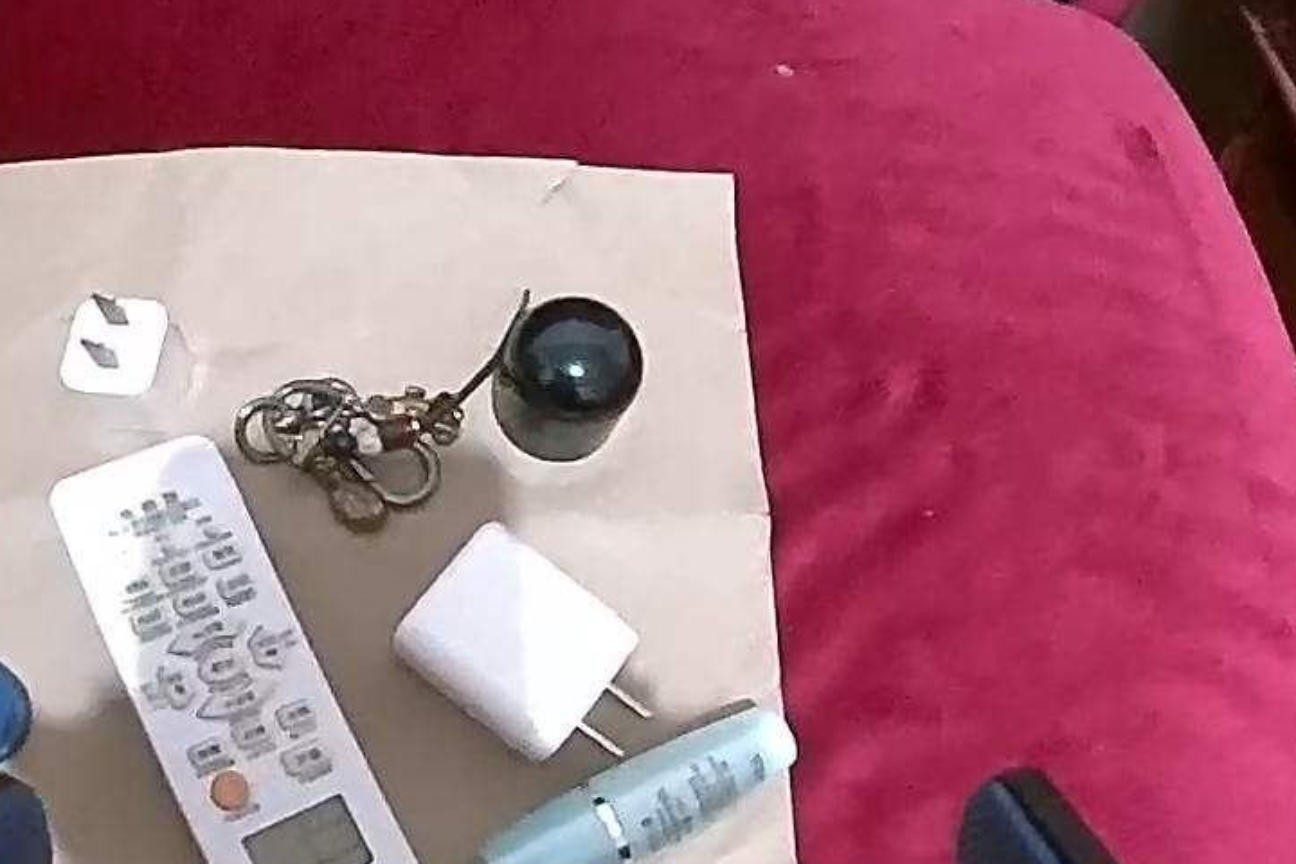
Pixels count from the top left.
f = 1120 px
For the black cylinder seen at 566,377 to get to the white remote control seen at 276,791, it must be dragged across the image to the left.
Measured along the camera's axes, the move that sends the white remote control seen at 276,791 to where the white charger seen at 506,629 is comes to 0.056m to the right, 0.038m up and 0.019m forward.
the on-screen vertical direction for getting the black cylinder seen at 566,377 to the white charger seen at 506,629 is down
